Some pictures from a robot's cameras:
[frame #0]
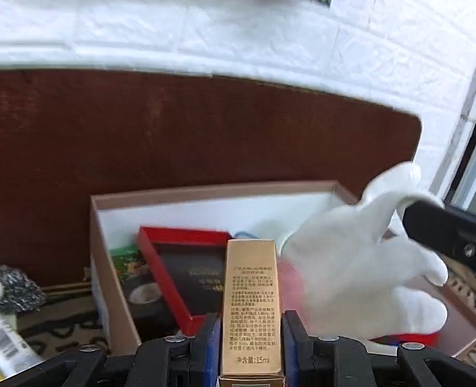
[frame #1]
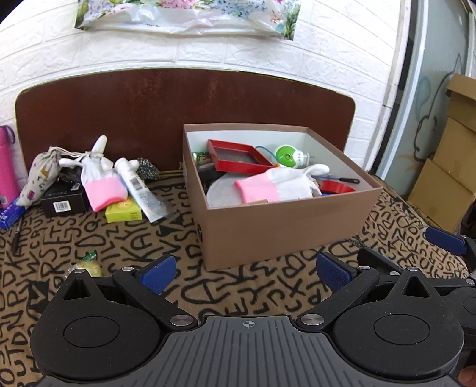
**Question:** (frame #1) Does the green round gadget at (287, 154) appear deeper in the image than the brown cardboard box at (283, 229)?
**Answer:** Yes.

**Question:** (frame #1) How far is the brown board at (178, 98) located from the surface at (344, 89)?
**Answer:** 46.2 cm.

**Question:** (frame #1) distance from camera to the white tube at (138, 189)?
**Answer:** 35.0 cm.

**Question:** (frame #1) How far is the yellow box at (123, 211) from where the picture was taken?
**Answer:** 33.2 cm.

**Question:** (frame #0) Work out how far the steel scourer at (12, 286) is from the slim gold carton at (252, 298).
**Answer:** 28.5 cm.

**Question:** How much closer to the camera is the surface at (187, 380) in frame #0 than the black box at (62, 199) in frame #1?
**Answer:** 21.2 cm.

